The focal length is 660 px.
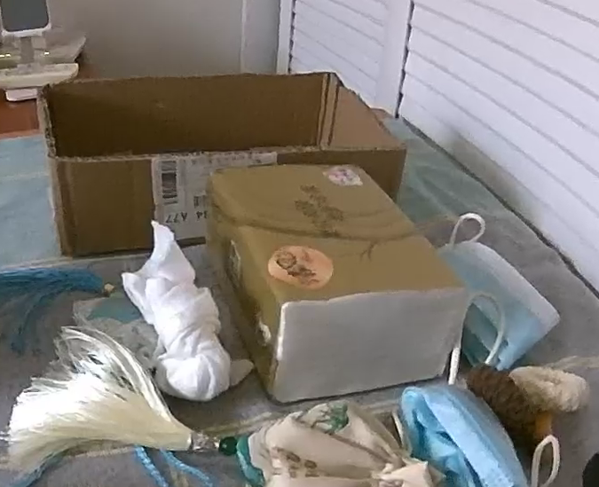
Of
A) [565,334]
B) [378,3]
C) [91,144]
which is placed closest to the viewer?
[565,334]

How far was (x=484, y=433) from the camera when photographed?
0.825 ft

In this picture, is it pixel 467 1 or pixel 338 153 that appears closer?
pixel 338 153

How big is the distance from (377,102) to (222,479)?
56.3 centimetres

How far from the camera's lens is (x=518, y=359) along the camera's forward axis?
1.168 feet

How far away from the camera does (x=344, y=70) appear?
0.90 m

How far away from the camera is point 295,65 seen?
1092 mm

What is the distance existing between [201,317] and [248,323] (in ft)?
0.14

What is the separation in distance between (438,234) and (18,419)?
30.6 cm

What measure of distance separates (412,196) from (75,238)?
0.25 m

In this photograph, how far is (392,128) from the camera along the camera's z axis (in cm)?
63.2

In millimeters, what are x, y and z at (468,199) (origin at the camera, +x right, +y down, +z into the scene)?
(135, -38, 516)

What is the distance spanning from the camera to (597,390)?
34.6cm

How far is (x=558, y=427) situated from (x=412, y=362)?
0.09 metres

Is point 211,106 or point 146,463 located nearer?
point 146,463

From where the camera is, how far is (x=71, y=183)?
36.2 centimetres

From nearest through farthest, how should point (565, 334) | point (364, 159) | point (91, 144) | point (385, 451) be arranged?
1. point (385, 451)
2. point (565, 334)
3. point (364, 159)
4. point (91, 144)

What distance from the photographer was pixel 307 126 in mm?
542

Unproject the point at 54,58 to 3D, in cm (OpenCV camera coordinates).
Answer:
(-32.9, -27.2, 86.7)

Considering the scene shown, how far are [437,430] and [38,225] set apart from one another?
0.964 feet

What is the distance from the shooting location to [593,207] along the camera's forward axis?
1.498 feet

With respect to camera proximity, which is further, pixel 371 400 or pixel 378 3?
pixel 378 3

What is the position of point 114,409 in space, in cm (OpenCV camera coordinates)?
(-7.9, 7.1, 27.0)
